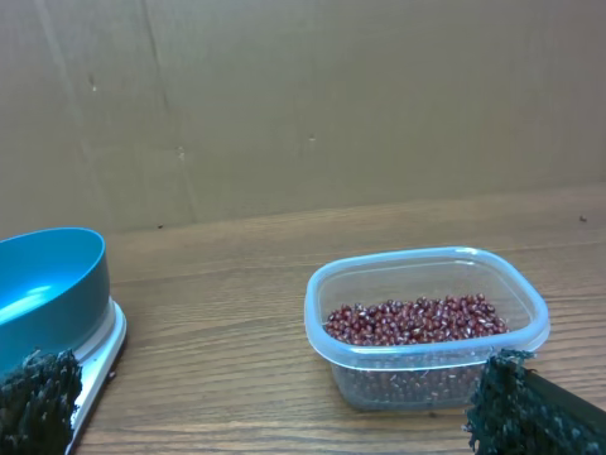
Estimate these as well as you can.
So how far away from us is point (352, 338) in this picture? (in meters) A rough figure will do. Just the number.
0.31

i need the depth for the scale at (99, 348)
(in meters) A rough figure will do. Just the number.
0.36

Could you estimate how far the beans at (418, 320) is from the camera? (in meters) A rough figure will do. Just the number.
0.32

